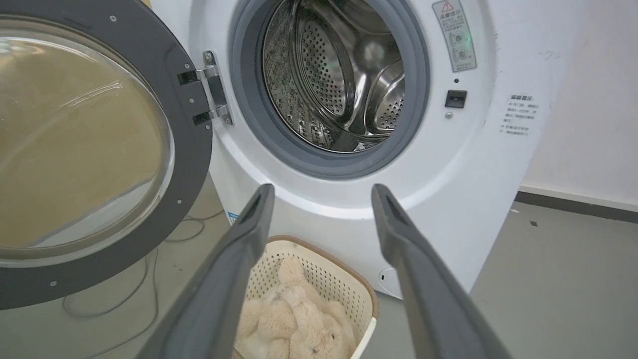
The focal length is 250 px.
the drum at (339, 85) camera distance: 28.3 inches
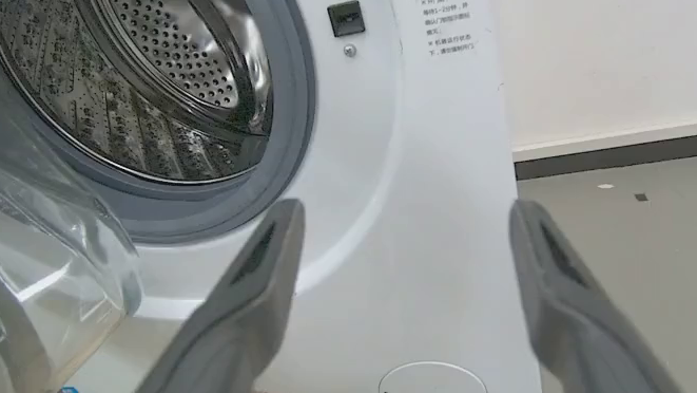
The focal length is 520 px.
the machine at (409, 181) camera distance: 15.3 inches
